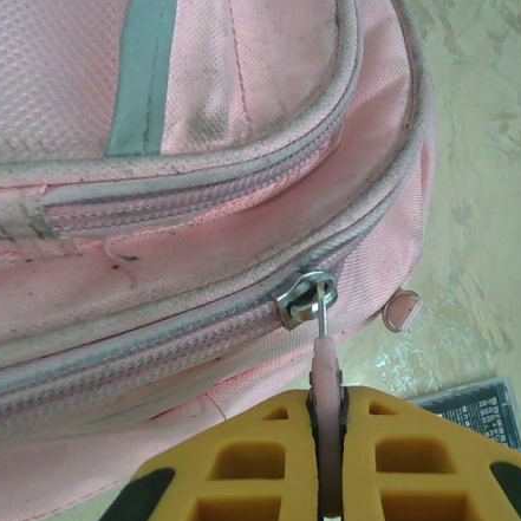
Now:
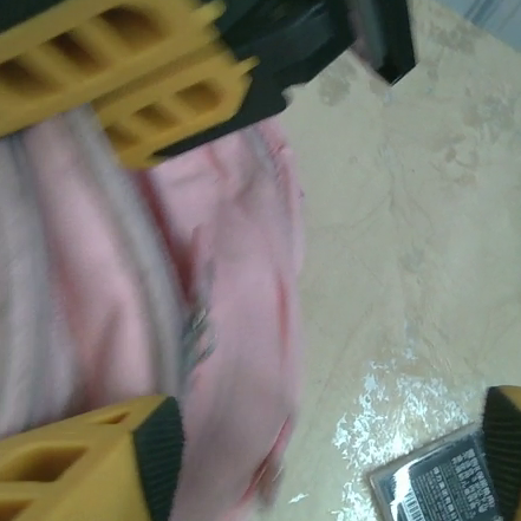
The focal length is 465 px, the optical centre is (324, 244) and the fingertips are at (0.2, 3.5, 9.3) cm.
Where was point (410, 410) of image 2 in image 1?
[444, 350]
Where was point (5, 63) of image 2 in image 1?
out of view
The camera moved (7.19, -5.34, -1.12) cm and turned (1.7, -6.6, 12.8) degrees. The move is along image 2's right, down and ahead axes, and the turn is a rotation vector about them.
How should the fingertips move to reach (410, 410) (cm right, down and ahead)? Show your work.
In image 1: (444, 350)
Lens distortion: small
Without the rotation = (444, 350) rotated by (-1.7, 6.6, -12.8) degrees = (527, 332)
Disparity in x = 527 − 410 = 117 px
Pixels from centre = 527 − 324 = 203 px
Depth = (focal length × move right − pixels from centre × move ahead) ÷ disparity = (465 × 7.19 − 203 × (-1.12)) ÷ 117 = (3343.35 − (-227.36)) ÷ 117 = 3570.71 ÷ 117 = 30.5 cm
Right of the camera = (x − centre x) × depth ÷ focal length = (410 − 324) × 30.5 ÷ 465 = 5.6 cm
Down from the camera = (y − centre y) × depth ÷ focal length = (410 − 244) × 30.5 ÷ 465 = 10.9 cm
From the fingertips = (right, down, depth) − fingertips = (5.6, 10.9, 30.5) − (0.2, 3.5, 9.3) = (5.4, 7.4, 21.2) cm
Would closing now pinch that exact spot? no
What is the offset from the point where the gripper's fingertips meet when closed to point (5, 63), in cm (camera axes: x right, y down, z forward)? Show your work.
In image 1: out of view, so can't triangulate
Estimated depth ≈ 7.4 cm
Right of the camera = (x − centre x) × depth ÷ focal length = (5 − 324) × 7.4 ÷ 465 = -5.1 cm
Down from the camera = (y − centre y) × depth ÷ focal length = (63 − 244) × 7.4 ÷ 465 = -2.9 cm
From the fingertips = (right, down, depth) − fingertips = (-5.1, -2.9, 7.4) − (0.2, 3.5, 9.3) = (-5.3, -6.4, -1.9) cm
Would closing now pinch that exact spot? no
